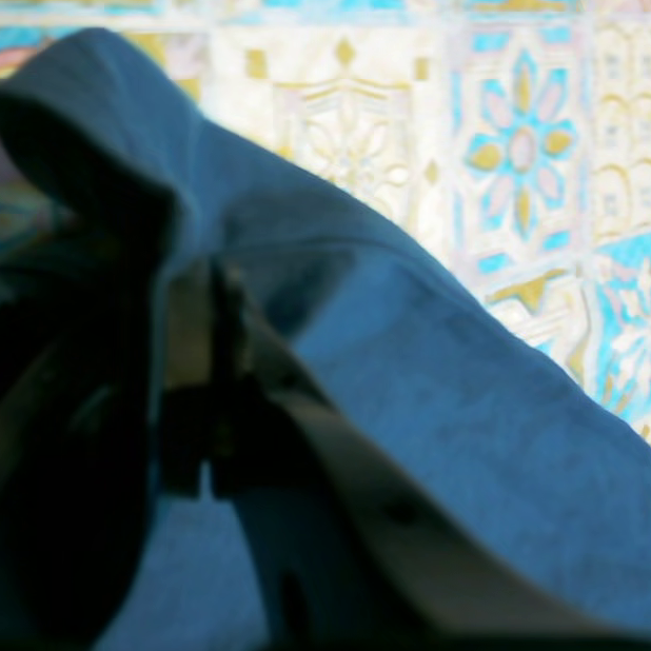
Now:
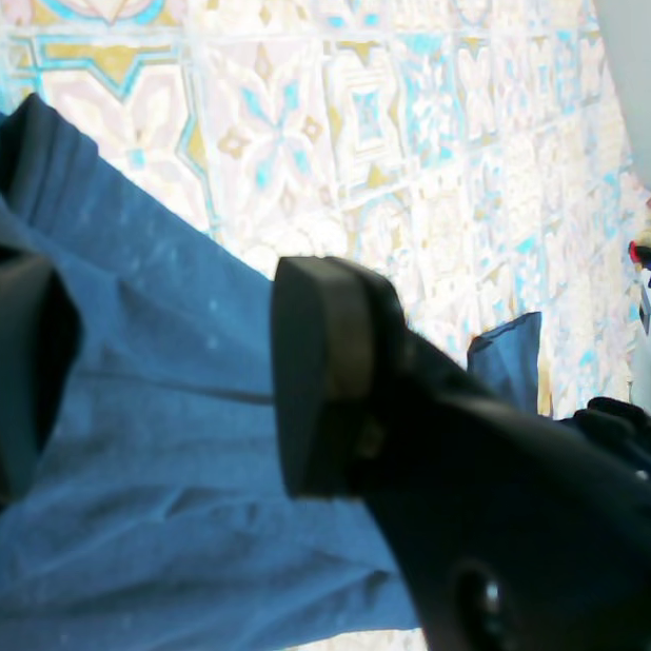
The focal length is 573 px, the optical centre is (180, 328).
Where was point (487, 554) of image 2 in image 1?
on the gripper
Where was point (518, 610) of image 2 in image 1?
on the gripper
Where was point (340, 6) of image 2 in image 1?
[505, 240]
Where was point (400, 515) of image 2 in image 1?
on the gripper
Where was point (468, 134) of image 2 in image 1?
out of view
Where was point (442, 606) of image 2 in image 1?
on the gripper
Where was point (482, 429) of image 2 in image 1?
on the gripper
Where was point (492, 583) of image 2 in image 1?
on the gripper
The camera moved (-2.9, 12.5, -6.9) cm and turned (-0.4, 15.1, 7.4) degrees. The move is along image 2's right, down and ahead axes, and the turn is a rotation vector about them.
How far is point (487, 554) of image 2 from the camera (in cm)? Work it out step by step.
Same point in image 1: it moves with the camera, so can't triangulate
Estimated depth ≈ 6.8 cm
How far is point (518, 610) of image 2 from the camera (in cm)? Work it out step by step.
Same point in image 1: it moves with the camera, so can't triangulate
Estimated depth ≈ 6.3 cm
